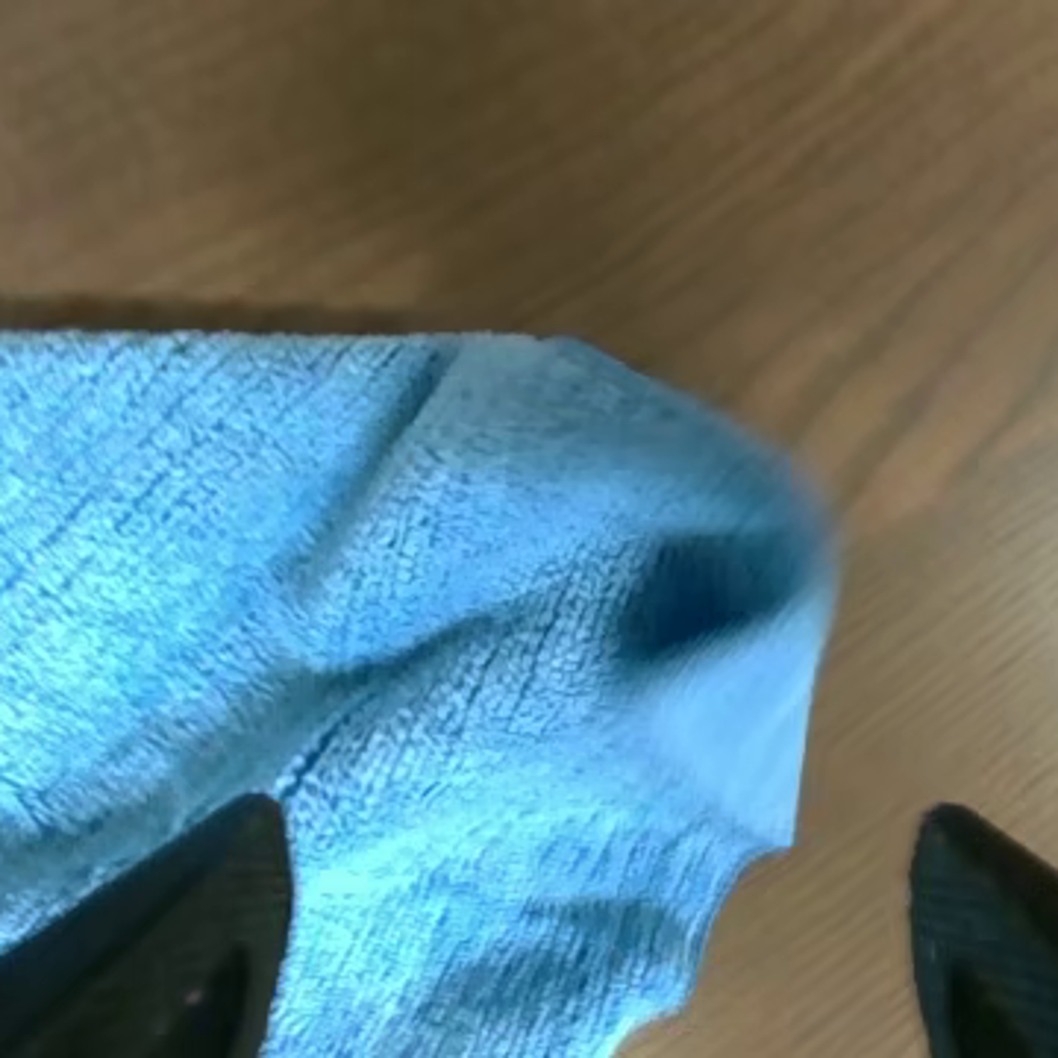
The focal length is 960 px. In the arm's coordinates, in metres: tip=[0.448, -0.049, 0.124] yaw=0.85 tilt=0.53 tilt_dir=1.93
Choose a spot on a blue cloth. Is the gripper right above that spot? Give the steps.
Blue cloth: at (104, 577)
Going straight down, the gripper lands at: (456, 708)
Offset right in the picture ≈ -0.069 m
Offset up in the picture ≈ 0.027 m
Picture right, in the arm's axes = (cos(yaw), sin(yaw)) = (cos(0.85), sin(0.85)) = (0.660, 0.751)
Picture up, in the arm's axes = (-sin(yaw), cos(yaw)) = (-0.751, 0.660)
Move = offset right × picture right + offset up × picture up = -0.069 × (0.660, 0.751) + 0.027 × (-0.751, 0.660) = (-0.066, -0.034) m
Target = tip + move = (0.448, -0.049) + (-0.066, -0.034) = (0.382, -0.083) m
Distance to move = √((-0.066)² + (-0.034)²) = 0.074 m
Lined up (within 0.02 m)? 0.074 ≥ 0.02, so no
